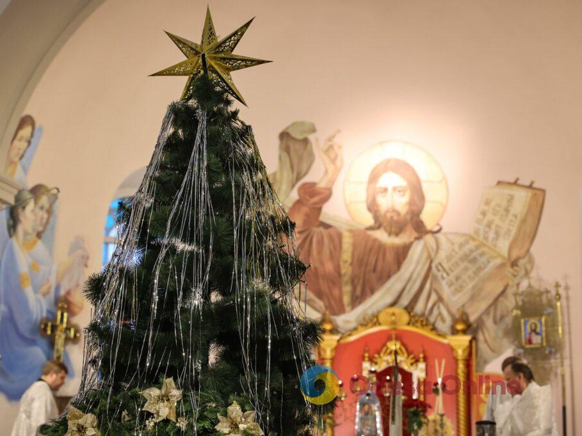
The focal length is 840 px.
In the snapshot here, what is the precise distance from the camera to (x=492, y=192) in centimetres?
1369

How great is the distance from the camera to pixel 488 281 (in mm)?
13530

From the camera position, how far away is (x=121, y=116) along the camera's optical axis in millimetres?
13987

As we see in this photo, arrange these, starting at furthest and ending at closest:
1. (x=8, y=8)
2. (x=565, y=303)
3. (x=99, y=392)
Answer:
1. (x=565, y=303)
2. (x=8, y=8)
3. (x=99, y=392)

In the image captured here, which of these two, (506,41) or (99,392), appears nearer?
(99,392)

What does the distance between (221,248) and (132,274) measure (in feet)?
1.73

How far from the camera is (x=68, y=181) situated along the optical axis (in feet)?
45.4

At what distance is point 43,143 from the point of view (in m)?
13.4

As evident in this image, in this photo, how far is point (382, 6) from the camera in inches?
541

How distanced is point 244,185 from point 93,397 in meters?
1.49

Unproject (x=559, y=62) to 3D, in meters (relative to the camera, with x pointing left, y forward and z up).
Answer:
(-4.15, 13.05, 2.39)

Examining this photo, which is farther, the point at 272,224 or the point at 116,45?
the point at 116,45

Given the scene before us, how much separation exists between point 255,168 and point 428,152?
931cm

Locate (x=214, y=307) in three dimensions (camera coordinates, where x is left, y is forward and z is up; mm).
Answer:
(429, 4689, -502)

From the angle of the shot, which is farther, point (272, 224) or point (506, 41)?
point (506, 41)

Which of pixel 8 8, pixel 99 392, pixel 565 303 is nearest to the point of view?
pixel 99 392

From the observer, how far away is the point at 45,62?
10731 millimetres

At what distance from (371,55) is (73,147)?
5159 millimetres

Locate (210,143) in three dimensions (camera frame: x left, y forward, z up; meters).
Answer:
(0.48, 5.05, 0.45)

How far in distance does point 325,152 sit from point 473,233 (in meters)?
2.80

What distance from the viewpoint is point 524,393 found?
12.7 metres

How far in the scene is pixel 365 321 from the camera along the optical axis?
13.8 m

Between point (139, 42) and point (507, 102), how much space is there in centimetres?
601
